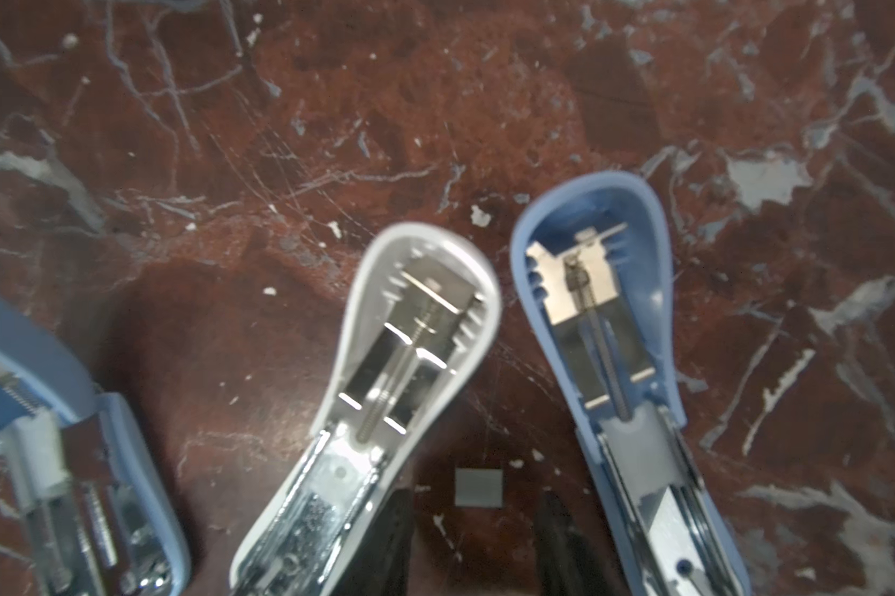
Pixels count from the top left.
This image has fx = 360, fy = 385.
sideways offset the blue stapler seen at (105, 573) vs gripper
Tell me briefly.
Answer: Estimate: 9.0 centimeters to the left.
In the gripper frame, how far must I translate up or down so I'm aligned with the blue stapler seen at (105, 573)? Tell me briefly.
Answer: Looks like 1.1 centimeters down.
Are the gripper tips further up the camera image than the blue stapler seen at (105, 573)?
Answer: Yes.
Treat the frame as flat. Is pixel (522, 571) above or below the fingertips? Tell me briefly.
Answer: In the frame, pixel (522, 571) is below the fingertips.
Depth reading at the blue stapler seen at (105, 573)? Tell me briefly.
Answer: 9.1 centimeters, roughly.
